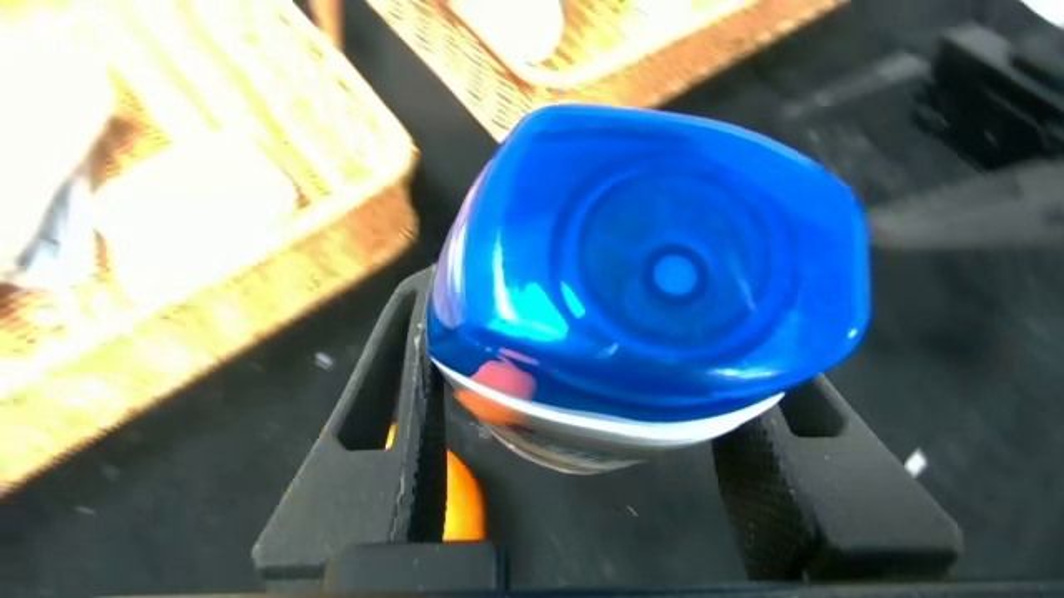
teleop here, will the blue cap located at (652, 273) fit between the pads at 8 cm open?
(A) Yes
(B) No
A

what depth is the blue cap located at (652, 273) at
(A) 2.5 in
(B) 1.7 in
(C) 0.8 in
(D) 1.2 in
A

